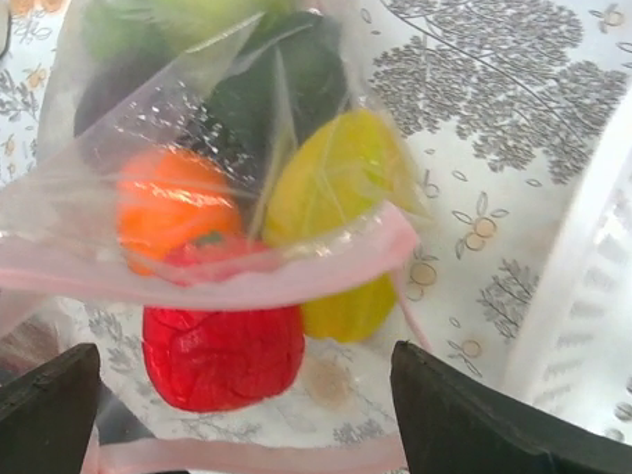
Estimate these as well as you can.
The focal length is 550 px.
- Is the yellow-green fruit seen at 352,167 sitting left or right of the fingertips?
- right
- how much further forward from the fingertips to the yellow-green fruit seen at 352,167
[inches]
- roughly 3.9 in
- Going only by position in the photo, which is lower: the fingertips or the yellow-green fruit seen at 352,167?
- the fingertips
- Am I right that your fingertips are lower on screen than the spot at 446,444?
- no
